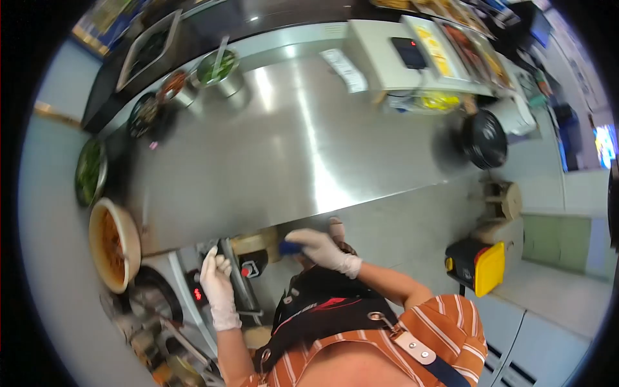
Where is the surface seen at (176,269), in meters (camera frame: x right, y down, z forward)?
(-0.499, 0.225, 0.519)

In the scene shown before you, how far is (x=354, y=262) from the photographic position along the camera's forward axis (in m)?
0.44

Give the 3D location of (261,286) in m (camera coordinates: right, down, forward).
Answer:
(-0.444, 0.602, 1.309)

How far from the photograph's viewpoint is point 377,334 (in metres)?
0.22

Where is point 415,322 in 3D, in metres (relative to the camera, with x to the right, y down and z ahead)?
(0.129, 0.164, 0.215)

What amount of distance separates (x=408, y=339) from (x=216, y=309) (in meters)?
0.36

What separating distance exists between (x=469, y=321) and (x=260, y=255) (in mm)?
1081

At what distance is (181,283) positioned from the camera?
0.52m

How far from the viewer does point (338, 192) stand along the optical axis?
139.8cm

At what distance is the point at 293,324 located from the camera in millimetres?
304

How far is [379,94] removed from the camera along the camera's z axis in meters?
0.51

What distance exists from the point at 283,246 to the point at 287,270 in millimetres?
863

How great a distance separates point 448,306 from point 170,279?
31.06 inches

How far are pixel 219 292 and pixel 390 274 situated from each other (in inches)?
15.04

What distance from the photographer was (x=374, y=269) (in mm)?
448

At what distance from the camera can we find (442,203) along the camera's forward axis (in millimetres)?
1324

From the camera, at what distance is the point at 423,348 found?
0.17m
